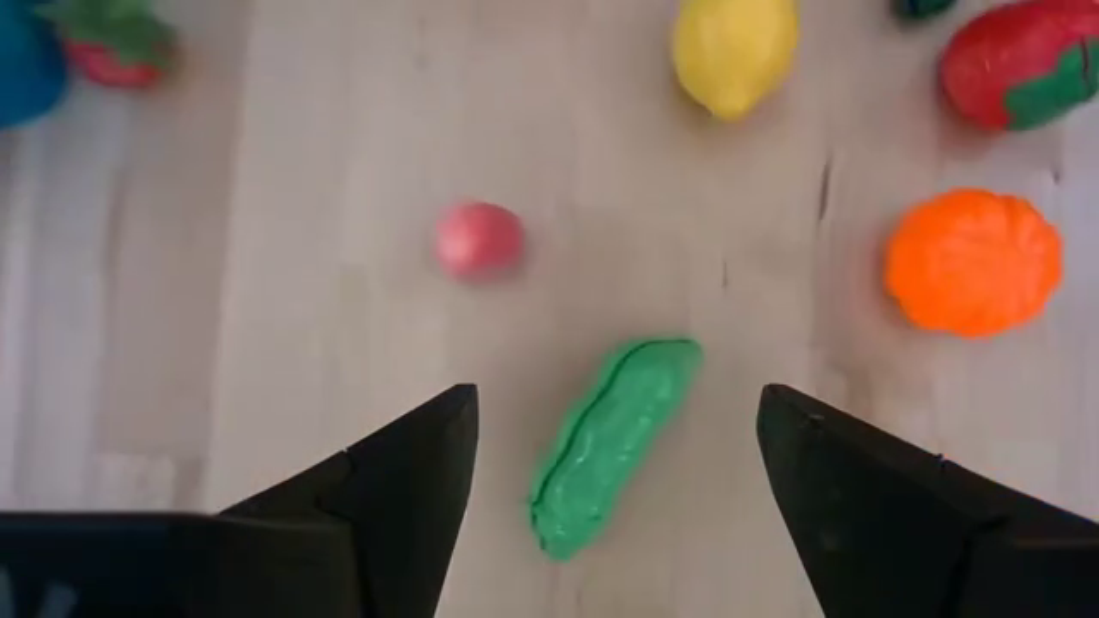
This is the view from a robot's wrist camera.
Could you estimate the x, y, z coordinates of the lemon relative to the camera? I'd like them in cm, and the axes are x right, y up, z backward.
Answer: 5.9, 9.2, -18.3
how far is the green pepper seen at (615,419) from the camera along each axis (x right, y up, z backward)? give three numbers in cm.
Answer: 2.0, -3.5, -18.7
